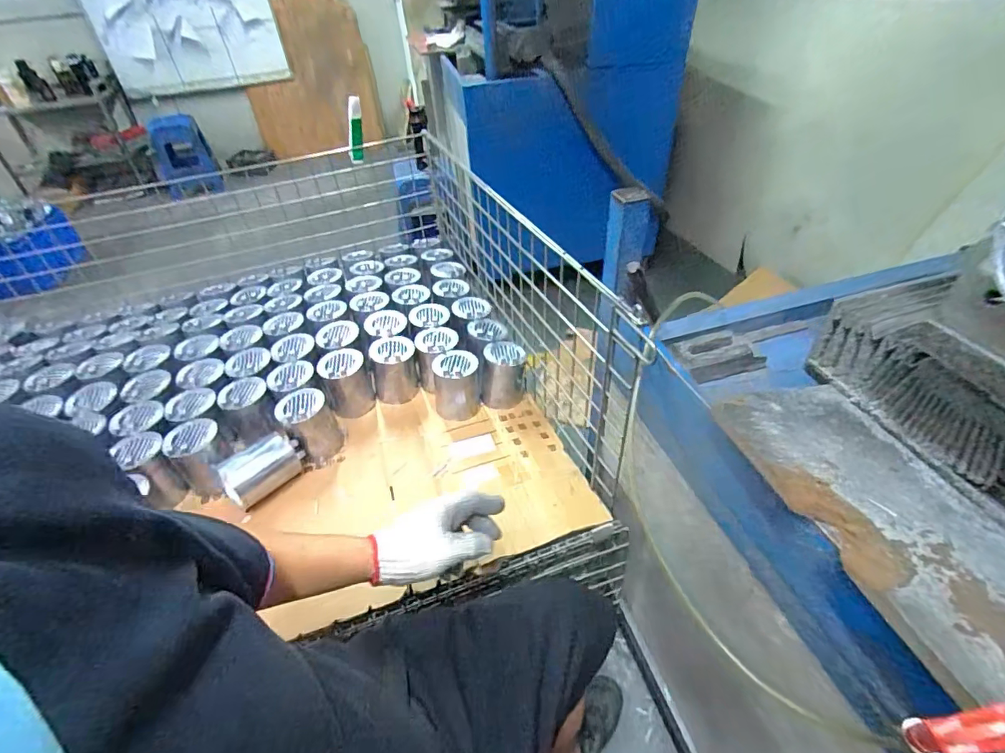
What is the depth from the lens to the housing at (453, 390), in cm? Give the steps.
Edges: (454, 350), (459, 421)
Actual size parallel to the image plane ≈ 14.3 cm
Size in pixels = sqrt((459 - 454)^2 + (421 - 350)^2) = 71 px
Focal length ≈ 480 px
Depth = focal length * actual size / size in pixels = 480 * 14.3 / 71 = 96.7 cm
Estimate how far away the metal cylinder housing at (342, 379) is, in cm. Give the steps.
Edges: (335, 350), (358, 418)
Actual size parallel to the image plane ≈ 14.4 cm
Size in pixels = sqrt((358 - 335)^2 + (418 - 350)^2) = 72 px
Depth = focal length * actual size / size in pixels = 480 * 14.4 / 72 = 96.0 cm
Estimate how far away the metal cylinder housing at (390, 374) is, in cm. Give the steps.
Edges: (393, 336), (393, 404)
Actual size parallel to the image plane ≈ 14.2 cm
Size in pixels = 404 - 336 = 68 px
Depth = focal length * actual size / size in pixels = 480 * 14.2 / 68 = 100.2 cm
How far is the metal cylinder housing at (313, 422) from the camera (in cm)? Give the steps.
Edges: (288, 394), (332, 459)
Actual size parallel to the image plane ≈ 14.7 cm
Size in pixels = sqrt((332 - 288)^2 + (459 - 394)^2) = 78 px
Depth = focal length * actual size / size in pixels = 480 * 14.7 / 78 = 90.5 cm
